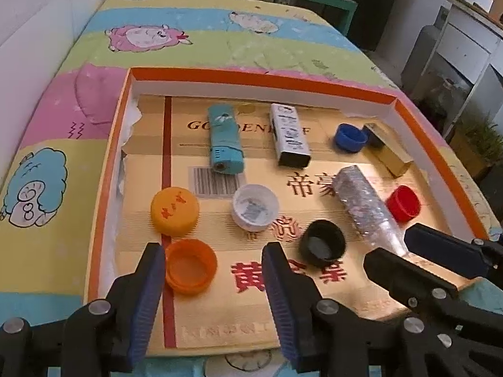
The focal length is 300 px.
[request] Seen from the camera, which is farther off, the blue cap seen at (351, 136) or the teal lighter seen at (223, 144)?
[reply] blue cap
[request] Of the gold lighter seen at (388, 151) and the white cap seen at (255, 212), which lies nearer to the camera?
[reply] white cap
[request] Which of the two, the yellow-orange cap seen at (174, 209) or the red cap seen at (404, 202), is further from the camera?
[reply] red cap
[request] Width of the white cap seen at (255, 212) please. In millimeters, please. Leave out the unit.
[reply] 31
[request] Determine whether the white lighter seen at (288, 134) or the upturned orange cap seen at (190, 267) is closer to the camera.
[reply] upturned orange cap
